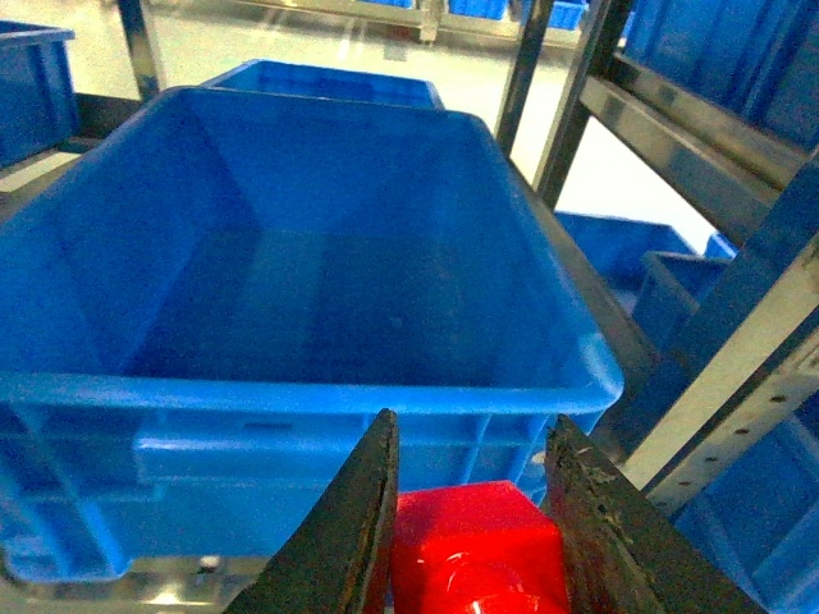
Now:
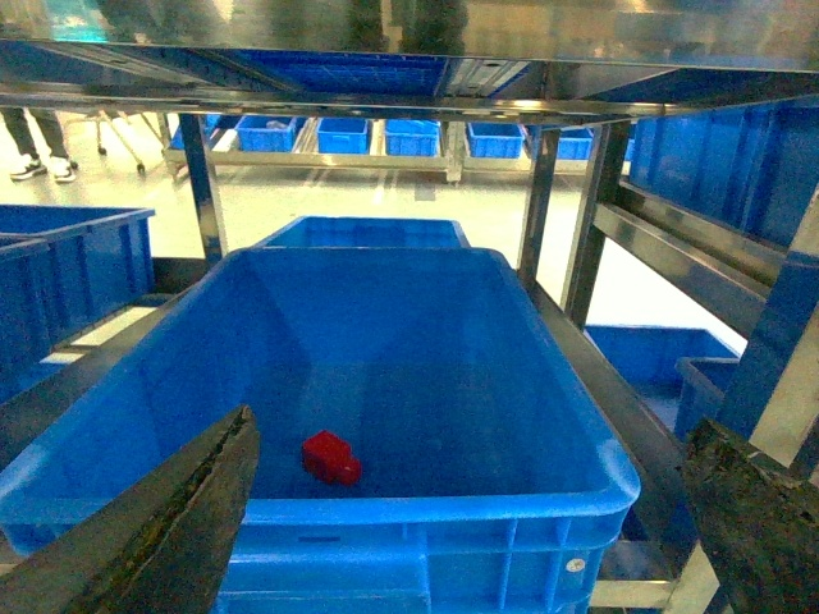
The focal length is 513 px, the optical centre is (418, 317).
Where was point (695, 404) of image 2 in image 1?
[655, 299]
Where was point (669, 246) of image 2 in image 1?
[660, 128]
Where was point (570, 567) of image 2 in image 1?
[534, 460]
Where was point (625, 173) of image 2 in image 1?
[621, 45]
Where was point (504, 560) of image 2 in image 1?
[470, 453]
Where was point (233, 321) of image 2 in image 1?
[172, 173]
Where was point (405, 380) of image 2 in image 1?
[365, 254]
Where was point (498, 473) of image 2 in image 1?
[458, 356]
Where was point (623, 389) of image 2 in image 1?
[592, 279]
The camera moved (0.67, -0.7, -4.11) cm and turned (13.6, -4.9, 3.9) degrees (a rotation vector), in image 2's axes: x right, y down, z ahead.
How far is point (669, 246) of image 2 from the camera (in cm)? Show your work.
In image 1: (660, 128)
Lens distortion: small
Corrected for the turn = (660, 128) rotated by (-13.6, 4.9, -3.9) degrees = (690, 236)
Shift in x = 690 − 669 = 21 px
Pixels from centre = 690 − 418 = 272 px
Depth = (focal length × move right − pixels from centre × move ahead) / shift = (513 × 0.67 − 272 × (-4.11)) / 21 = (343.71 − (-1117.92)) / 21 = 1461.63 / 21 = 69.6 cm
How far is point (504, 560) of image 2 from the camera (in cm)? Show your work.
In image 1: (470, 453)
Lens distortion: small
Corrected for the turn = (470, 453) rotated by (-13.6, 4.9, -3.9) degrees = (537, 592)
Shift in x = 537 − 504 = 33 px
Pixels from centre = 537 − 418 = 119 px
Depth = (focal length × move right − pixels from centre × move ahead) / shift = (513 × 0.67 − 119 × (-4.11)) / 33 = (343.71 − (-489.09)) / 33 = 832.8 / 33 = 25.2 cm
